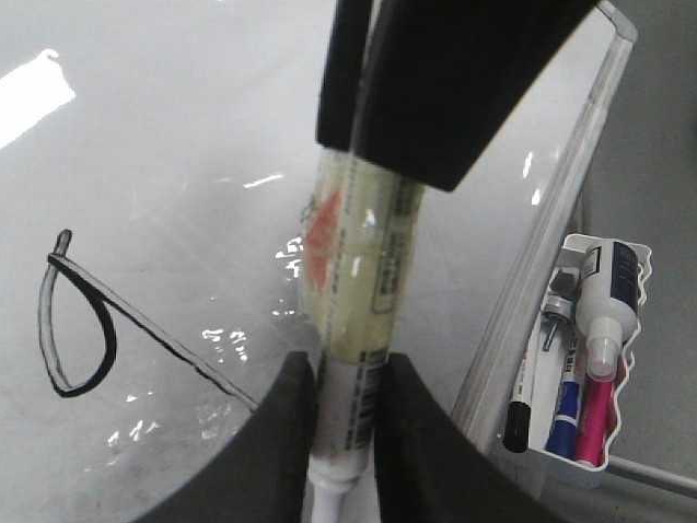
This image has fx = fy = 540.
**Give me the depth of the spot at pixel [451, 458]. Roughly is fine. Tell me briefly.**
About 77 mm from the camera.

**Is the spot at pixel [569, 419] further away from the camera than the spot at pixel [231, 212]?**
yes

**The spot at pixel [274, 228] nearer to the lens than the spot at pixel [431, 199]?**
yes

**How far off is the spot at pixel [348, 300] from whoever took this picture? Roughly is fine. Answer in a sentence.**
I'd say 102 mm.

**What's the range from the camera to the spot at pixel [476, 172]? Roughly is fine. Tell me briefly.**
Estimated at 296 mm.

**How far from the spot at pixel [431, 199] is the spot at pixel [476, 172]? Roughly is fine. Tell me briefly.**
About 44 mm.

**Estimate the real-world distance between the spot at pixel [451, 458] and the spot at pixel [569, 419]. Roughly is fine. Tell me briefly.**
Close to 346 mm.

